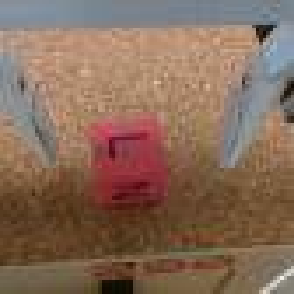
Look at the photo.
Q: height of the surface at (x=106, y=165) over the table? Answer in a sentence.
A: Relative to the table, the height of the surface at (x=106, y=165) is 34mm.
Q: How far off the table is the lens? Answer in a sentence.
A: The camera is 185mm above the table.
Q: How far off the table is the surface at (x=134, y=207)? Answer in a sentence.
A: The surface at (x=134, y=207) is 0mm above the table.
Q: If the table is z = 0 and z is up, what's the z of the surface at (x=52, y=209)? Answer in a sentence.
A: The surface at (x=52, y=209) is 0mm above the table.
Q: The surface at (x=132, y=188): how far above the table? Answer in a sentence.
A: The surface at (x=132, y=188) is 18mm above the table.
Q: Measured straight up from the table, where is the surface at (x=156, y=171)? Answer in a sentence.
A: Measured up from the table, the surface at (x=156, y=171) is at 32mm.
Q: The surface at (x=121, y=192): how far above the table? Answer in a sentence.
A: The surface at (x=121, y=192) is 16mm above the table.
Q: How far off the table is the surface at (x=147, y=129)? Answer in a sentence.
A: The surface at (x=147, y=129) is 35mm above the table.
